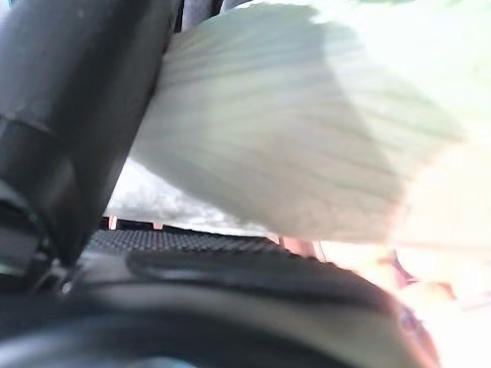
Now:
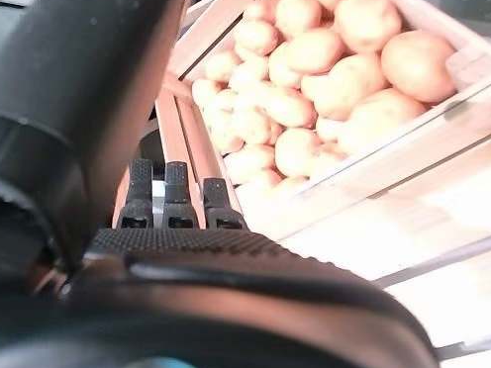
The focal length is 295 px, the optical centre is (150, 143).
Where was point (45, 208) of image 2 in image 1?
on the gripper
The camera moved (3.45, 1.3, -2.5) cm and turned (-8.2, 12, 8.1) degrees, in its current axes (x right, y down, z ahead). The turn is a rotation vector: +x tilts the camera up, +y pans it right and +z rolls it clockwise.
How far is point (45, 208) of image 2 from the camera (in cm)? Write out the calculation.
In image 1: it moves with the camera, so can't triangulate
Depth by eye ≈ 5.2 cm
